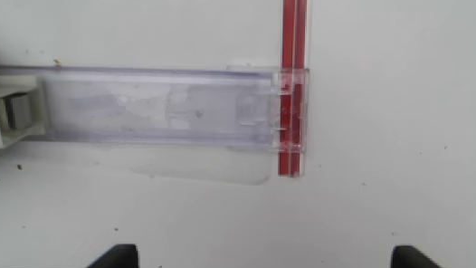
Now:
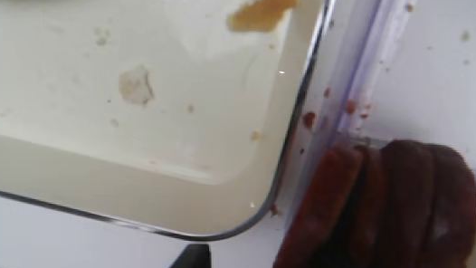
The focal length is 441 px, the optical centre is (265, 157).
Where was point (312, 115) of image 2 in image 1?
out of view
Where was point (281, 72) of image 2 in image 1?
out of view
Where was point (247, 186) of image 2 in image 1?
out of view
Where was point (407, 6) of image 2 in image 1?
out of view
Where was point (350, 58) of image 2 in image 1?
out of view
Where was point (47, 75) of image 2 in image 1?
out of view
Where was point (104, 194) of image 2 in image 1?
out of view
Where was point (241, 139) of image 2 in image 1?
out of view
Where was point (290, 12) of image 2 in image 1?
out of view
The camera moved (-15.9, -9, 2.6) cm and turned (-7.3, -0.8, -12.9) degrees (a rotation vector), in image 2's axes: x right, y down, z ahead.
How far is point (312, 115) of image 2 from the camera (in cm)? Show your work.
Same point in image 1: out of view, so can't triangulate
Estimated depth ≈ 16.2 cm
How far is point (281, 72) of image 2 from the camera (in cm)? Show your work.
Same point in image 1: out of view, so can't triangulate
Estimated depth ≈ 15.3 cm
